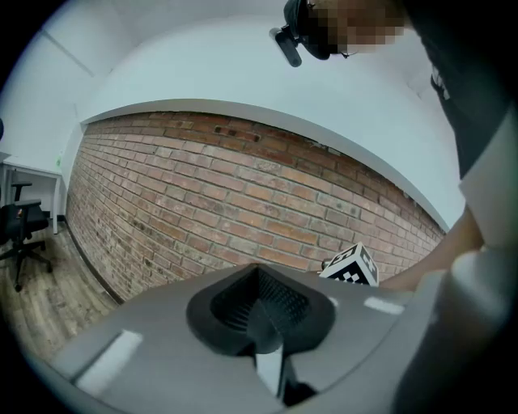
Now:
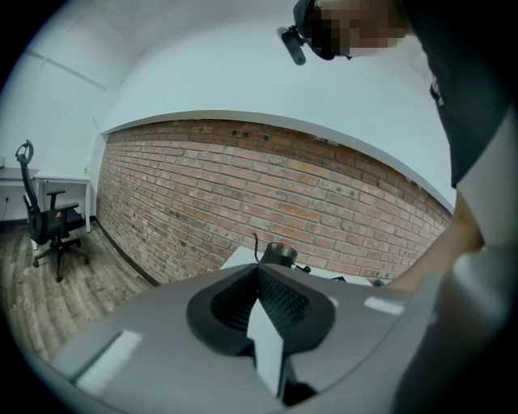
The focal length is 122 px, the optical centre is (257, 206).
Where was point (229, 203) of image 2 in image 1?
[204, 217]
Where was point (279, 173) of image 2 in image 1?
[270, 183]
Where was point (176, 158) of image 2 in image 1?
[147, 157]
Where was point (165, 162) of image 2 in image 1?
[134, 160]
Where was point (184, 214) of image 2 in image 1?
[150, 227]
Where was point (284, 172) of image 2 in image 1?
[276, 182]
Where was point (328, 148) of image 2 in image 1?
[328, 157]
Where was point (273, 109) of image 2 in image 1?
[270, 103]
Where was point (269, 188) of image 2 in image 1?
[257, 202]
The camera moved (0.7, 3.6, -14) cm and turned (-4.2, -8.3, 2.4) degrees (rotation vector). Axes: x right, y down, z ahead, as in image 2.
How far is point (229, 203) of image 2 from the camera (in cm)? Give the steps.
In image 1: (204, 217)
Lens distortion: small
Corrected for the turn = (204, 217) rotated by (4.2, 8.3, -2.4) degrees = (224, 209)
Disparity in y = 209 - 203 = 6 px, too small to triangulate
Estimated depth: about 66.3 cm
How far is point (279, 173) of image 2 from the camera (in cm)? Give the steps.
In image 1: (270, 183)
Lens distortion: small
Corrected for the turn = (270, 183) rotated by (4.2, 8.3, -2.4) degrees = (287, 172)
Disparity in x = 287 - 279 = 8 px, too small to triangulate
Estimated depth: about 61.6 cm
